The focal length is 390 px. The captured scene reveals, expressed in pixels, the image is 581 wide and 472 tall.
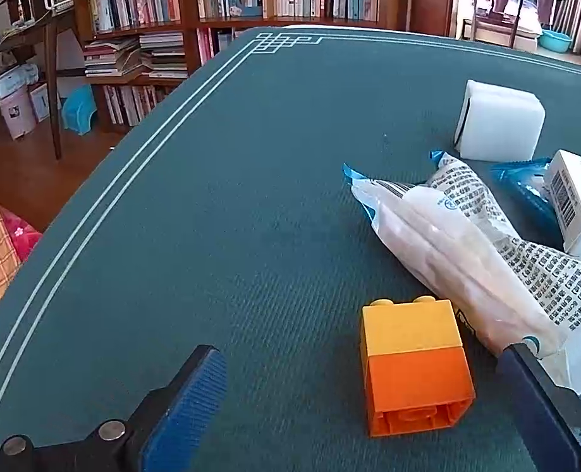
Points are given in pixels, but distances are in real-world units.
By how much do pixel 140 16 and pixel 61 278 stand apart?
1735mm

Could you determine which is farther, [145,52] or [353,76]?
[145,52]

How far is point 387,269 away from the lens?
0.582 feet

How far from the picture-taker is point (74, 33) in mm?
1639

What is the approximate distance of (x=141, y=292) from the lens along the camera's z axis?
7.22 inches

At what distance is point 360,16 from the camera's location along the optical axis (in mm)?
1091

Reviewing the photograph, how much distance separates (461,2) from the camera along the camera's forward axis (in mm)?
1172

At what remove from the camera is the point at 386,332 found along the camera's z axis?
0.397 ft

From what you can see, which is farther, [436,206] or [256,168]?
[256,168]

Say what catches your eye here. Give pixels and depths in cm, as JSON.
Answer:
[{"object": "green table mat", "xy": [234, 208], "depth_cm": 22.0}, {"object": "white plastic pouch", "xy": [481, 258], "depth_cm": 12.8}, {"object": "white block", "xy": [498, 119], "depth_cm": 20.6}]

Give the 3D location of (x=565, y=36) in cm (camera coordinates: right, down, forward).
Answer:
(263.7, -206.8, 279.9)

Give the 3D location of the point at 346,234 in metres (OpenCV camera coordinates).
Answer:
(0.028, -0.001, 0.196)

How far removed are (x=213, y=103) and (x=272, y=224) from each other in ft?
0.55

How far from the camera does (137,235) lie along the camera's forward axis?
21.4 centimetres

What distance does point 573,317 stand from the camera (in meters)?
0.11

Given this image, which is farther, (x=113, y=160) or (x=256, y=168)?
(x=113, y=160)

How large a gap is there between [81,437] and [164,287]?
83mm

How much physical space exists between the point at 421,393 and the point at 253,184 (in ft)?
0.53
